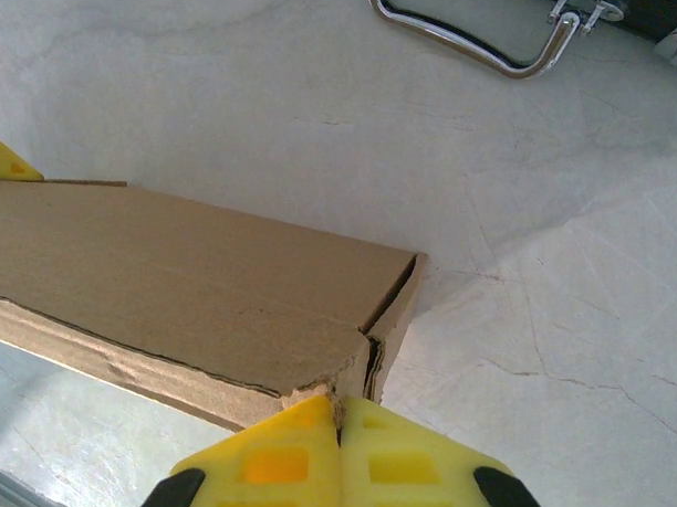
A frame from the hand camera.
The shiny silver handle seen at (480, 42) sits 219 millimetres from the camera.
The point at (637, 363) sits 220 millimetres from the camera.
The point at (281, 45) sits 255 millimetres from the camera.
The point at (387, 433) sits 75 millimetres from the camera.
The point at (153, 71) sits 278 millimetres from the camera.
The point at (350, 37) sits 244 millimetres from the camera.
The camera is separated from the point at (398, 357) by 251 millimetres.
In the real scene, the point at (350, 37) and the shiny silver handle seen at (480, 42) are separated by 71 millimetres, point to point.
